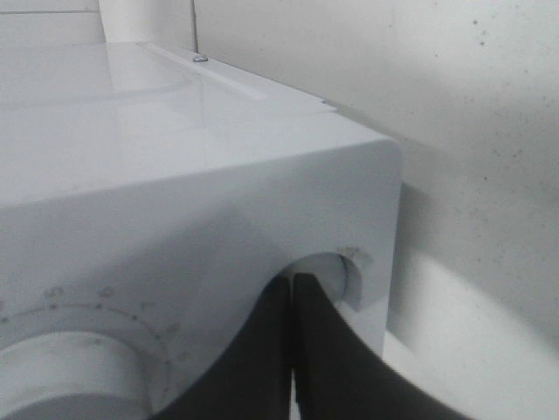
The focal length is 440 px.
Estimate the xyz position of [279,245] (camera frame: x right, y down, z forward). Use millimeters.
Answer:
(0, 13, 109)

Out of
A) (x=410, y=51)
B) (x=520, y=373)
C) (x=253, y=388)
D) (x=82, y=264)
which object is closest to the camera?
(x=253, y=388)

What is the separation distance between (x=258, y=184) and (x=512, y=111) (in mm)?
61

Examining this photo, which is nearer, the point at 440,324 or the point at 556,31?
the point at 556,31

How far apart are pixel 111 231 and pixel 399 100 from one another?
0.095 metres

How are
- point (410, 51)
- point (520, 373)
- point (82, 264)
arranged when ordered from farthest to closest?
point (410, 51) > point (520, 373) > point (82, 264)

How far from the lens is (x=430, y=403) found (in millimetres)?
66

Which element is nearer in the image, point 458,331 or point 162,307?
point 162,307

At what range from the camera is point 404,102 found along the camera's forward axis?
13.7cm

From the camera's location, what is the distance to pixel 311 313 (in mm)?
95

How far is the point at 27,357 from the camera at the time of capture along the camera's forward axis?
0.083 m

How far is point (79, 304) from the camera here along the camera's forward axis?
89mm

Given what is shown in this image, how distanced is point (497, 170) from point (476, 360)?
2.11 inches

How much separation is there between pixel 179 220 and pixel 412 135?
7.8cm

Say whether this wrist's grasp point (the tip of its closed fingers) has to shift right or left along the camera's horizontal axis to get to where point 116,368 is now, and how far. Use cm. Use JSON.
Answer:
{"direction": "left", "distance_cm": 3.3}

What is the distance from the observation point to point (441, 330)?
133mm

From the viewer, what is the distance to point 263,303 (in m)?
0.099

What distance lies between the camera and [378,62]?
147 millimetres

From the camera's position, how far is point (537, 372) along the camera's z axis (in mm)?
105

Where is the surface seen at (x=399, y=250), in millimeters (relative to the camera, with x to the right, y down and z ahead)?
(40, 19, 146)

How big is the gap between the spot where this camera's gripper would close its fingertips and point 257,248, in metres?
0.023

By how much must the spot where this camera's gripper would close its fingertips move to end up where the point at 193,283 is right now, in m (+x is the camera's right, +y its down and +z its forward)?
(-0.020, -0.011, -0.020)

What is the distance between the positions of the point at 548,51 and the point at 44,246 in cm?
10.9

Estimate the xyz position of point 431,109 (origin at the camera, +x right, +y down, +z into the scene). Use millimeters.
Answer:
(44, -24, 126)

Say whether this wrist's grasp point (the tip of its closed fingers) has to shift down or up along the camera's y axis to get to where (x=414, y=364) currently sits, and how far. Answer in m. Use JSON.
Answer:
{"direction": "down", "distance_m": 0.025}

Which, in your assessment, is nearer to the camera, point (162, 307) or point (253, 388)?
point (253, 388)
